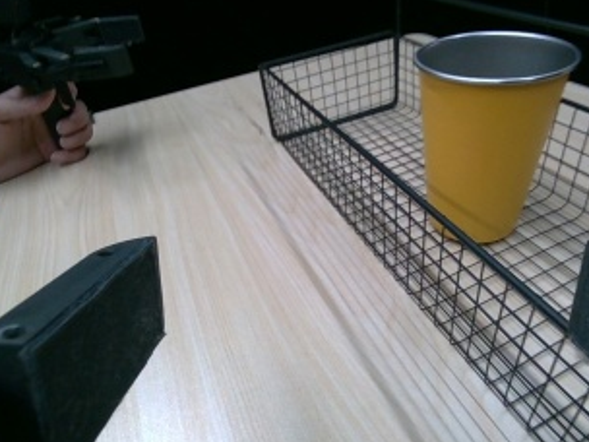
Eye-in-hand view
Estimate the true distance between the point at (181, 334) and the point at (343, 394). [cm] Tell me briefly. About 10.3cm apart.
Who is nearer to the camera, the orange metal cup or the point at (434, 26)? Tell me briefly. the orange metal cup
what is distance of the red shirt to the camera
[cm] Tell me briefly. This image doesn't seem to have a red shirt in it.
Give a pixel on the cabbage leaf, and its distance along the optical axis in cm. No cabbage leaf in view, so I can't say.
